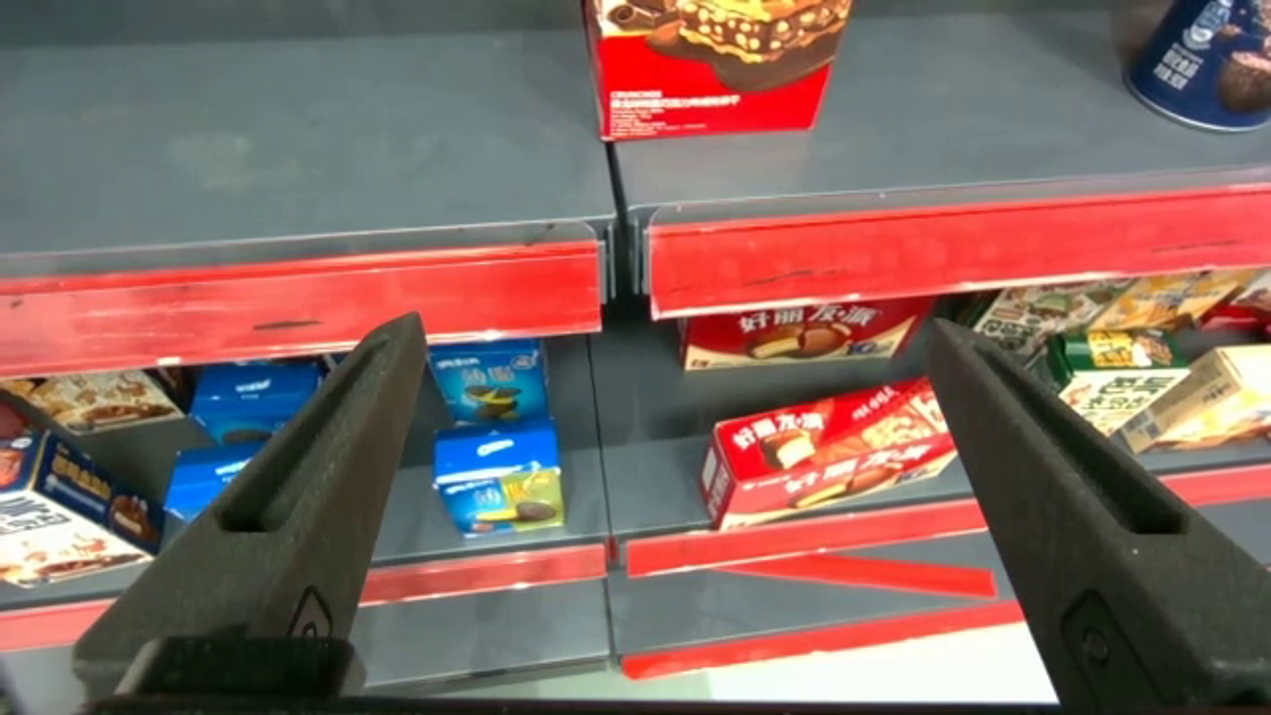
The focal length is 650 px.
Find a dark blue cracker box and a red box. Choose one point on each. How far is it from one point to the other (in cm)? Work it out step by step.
Dark blue cracker box: pixel (497, 465), depth ≈ 53.1 cm
Red box: pixel (809, 455), depth ≈ 57.2 cm
Offset in the image plane ≈ 26.6 cm
Depth offset = 57.2 - 53.1 = 4.1 cm
Distance = √(offset in the image plane² + depth offset²) = √(26.6² + 4.1²) = 26.9 cm
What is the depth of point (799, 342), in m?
0.728
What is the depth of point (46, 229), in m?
0.255
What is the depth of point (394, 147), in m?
0.288
